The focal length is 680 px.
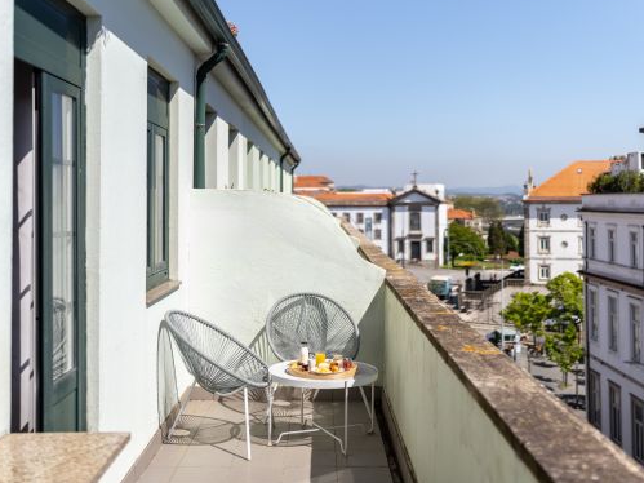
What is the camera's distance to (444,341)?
10.5ft

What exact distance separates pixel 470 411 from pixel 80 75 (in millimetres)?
2614

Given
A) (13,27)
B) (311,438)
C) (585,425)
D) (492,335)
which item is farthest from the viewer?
(492,335)

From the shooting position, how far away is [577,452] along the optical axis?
172 centimetres

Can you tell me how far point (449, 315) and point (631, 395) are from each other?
2546 cm

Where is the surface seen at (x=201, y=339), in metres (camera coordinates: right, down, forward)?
(-1.00, 0.82, 5.70)

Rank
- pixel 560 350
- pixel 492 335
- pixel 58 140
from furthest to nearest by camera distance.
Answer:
pixel 492 335 → pixel 560 350 → pixel 58 140

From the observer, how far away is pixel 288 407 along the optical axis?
621 centimetres

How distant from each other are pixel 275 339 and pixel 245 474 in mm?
1668

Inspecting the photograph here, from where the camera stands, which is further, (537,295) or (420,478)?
(537,295)

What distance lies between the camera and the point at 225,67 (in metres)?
7.52

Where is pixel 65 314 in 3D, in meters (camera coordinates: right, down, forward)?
(-1.32, 0.37, 3.51)

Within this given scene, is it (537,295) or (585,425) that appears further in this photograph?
(537,295)

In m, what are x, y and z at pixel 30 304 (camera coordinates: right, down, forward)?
(-1.55, 0.33, 3.65)

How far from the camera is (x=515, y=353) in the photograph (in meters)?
39.8

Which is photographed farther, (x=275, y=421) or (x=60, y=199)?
(x=275, y=421)

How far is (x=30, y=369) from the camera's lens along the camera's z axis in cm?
369

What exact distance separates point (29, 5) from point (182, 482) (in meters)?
3.06

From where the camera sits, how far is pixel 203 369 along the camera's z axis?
490 centimetres

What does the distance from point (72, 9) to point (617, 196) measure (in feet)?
91.0

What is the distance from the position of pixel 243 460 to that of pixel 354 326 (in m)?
1.63

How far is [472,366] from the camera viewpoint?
2.73 metres

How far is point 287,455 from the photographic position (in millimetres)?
5017
